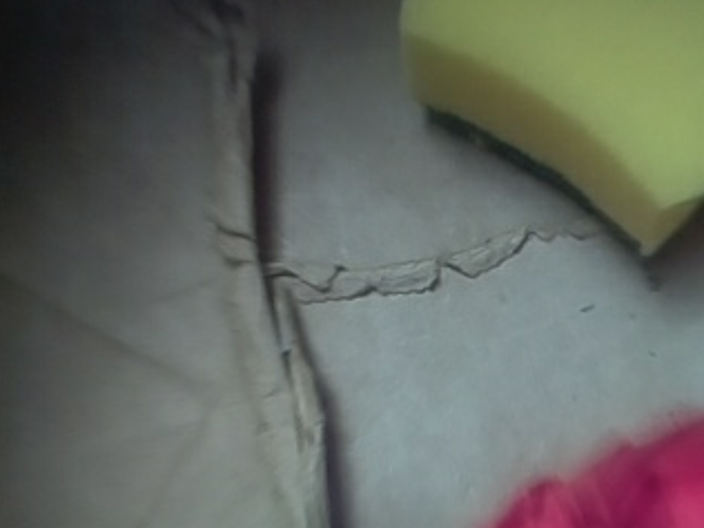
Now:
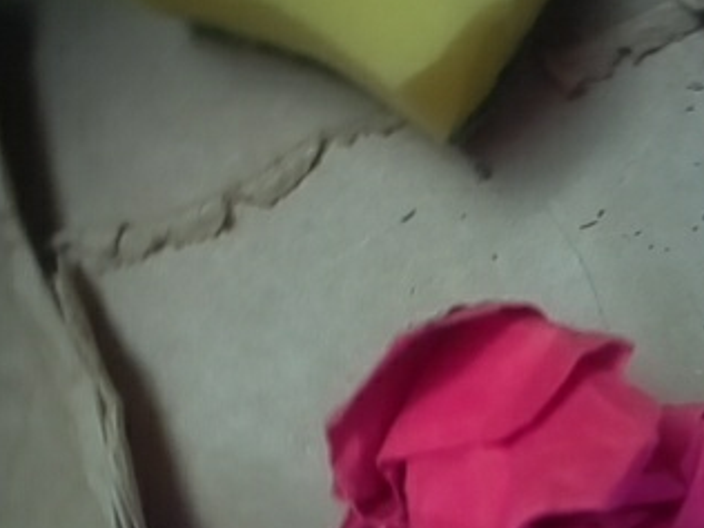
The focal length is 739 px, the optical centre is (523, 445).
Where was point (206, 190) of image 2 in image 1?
[420, 252]
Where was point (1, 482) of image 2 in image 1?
[162, 476]
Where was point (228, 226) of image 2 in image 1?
[434, 286]
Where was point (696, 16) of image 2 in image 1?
out of view
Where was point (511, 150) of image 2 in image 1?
[680, 271]
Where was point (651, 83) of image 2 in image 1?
out of view
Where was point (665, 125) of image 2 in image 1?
out of view
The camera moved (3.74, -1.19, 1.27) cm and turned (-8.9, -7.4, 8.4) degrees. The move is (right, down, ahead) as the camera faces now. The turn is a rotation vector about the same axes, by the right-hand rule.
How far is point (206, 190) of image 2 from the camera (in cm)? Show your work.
Match in image 1: (420, 252)
Lens distortion: too large to triangulate
Estimated depth ≈ 10.2 cm
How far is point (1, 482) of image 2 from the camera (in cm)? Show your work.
Match in image 1: (162, 476)
Lens distortion: too large to triangulate
Estimated depth ≈ 10.7 cm
